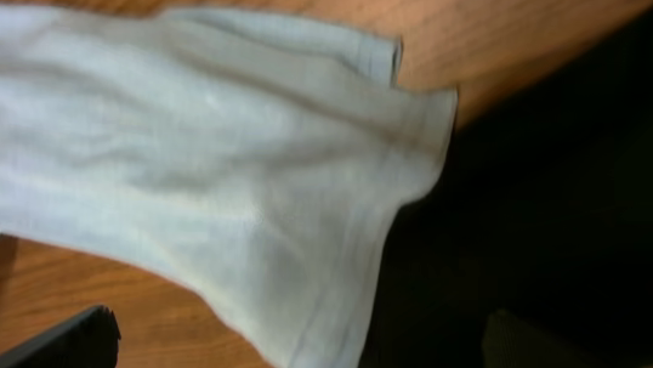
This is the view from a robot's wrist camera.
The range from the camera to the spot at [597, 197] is 14.0 centimetres.
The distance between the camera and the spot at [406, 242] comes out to 16.2 centimetres.
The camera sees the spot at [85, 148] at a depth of 18.1 centimetres.
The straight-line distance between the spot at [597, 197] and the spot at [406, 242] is 6.7 centimetres.
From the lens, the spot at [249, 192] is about 15.6 centimetres away.
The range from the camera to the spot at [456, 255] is 15.8 centimetres.
